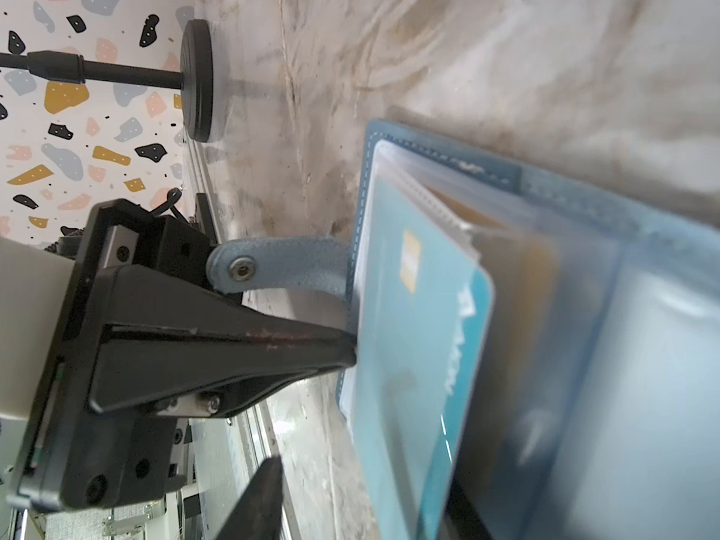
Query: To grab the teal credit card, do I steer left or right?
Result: right
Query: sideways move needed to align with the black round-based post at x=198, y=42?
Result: 14.0 centimeters to the left
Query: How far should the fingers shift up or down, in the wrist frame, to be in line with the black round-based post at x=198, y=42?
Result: 7.7 centimeters up
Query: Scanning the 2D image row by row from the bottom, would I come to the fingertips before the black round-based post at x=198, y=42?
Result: yes
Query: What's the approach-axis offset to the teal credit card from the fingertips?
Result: about 0.8 centimeters
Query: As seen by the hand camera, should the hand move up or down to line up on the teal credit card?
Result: up
